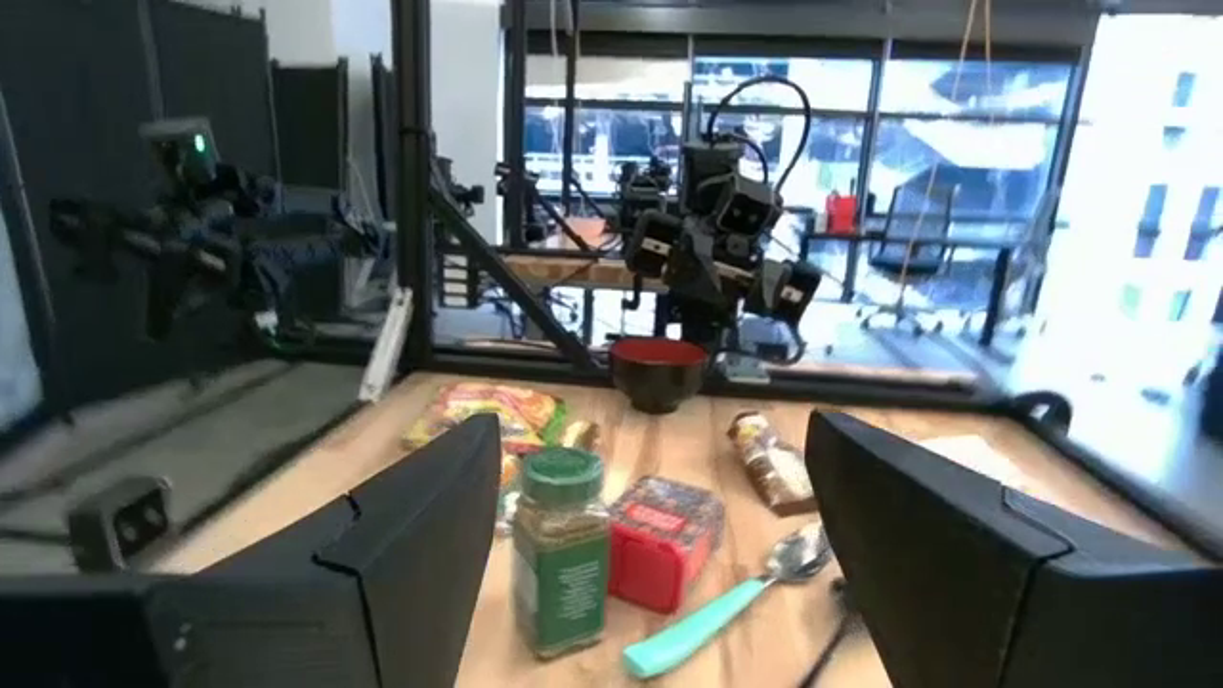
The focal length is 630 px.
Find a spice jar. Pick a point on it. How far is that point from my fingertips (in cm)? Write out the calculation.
Where the fingertips would meet: at (670, 447), depth ≈ 10.9 cm
Spice jar: at (562, 522), depth ≈ 31.6 cm
Forward = object depth − fingertip depth = 31.6 − 10.9 = 20.7 cm
Right of the fingertips ≈ -3.4 cm
Down from the fingertips ≈ 7.3 cm
Distance = √(forward² + right² + down²) = √(20.7² + (-3.4)² + 7.3²) = 22.2 cm
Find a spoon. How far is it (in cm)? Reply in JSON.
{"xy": [799, 555], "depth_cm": 41.6}
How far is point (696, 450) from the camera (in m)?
0.609
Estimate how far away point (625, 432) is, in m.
0.638
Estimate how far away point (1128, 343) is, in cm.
411.4
